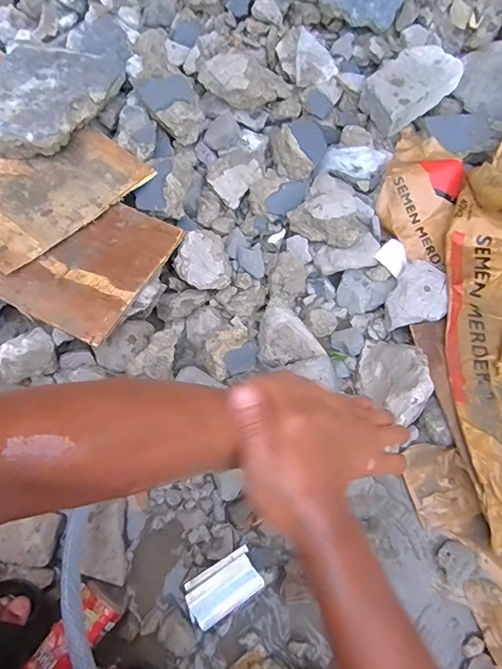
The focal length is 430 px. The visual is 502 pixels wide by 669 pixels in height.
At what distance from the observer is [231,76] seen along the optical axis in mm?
780

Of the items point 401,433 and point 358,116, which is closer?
point 401,433

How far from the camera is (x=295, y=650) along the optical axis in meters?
0.506

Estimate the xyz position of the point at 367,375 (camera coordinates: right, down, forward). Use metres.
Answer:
(0.179, 0.064, 0.654)

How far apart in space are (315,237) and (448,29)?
0.576 meters

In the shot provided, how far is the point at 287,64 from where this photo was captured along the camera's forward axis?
85.5cm

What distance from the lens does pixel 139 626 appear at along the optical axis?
522 millimetres

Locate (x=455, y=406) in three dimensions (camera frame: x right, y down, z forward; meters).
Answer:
(0.291, 0.102, 0.604)

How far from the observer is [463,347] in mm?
648

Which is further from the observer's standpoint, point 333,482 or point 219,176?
point 219,176

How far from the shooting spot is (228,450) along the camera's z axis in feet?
0.970

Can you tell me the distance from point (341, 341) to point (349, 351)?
2.2 cm

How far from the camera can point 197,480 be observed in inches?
23.31

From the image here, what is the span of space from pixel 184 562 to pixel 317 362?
31.9 centimetres

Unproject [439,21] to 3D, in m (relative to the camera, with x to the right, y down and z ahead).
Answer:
(0.390, -0.648, 0.879)

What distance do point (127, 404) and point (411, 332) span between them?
20.81 inches

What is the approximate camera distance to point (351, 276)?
72.0 centimetres

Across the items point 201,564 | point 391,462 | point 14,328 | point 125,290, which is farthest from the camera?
point 14,328

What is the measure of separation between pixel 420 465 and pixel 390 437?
22.2cm

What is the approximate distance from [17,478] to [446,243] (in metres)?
0.708

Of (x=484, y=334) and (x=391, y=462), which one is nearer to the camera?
(x=391, y=462)

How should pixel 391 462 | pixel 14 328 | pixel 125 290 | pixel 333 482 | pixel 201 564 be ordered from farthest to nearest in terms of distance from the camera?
pixel 14 328, pixel 125 290, pixel 201 564, pixel 391 462, pixel 333 482

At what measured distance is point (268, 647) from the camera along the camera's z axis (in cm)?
50.8
